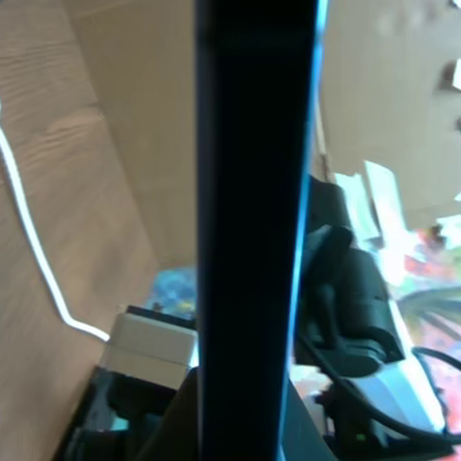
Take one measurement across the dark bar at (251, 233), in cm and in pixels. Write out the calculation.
Real size ≈ 1.1 cm
Edges: (198, 233), (301, 233)
Size in the image = 301 − 198 = 103 px
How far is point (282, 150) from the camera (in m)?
0.04
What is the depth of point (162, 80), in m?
0.90
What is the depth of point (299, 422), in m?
0.07
